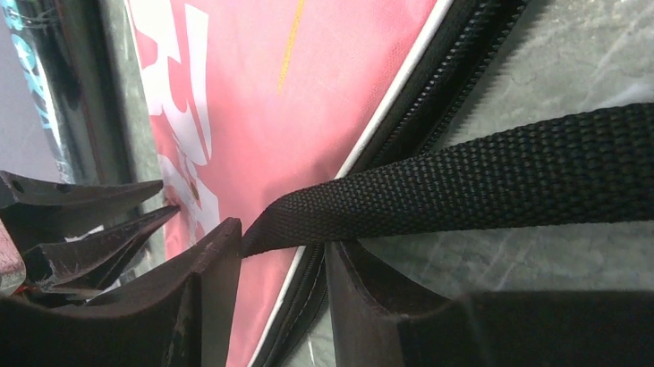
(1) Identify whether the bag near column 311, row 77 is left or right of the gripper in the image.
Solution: Right
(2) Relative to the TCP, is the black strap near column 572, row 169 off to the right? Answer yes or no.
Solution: Yes
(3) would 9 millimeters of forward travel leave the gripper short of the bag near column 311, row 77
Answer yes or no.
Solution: Yes
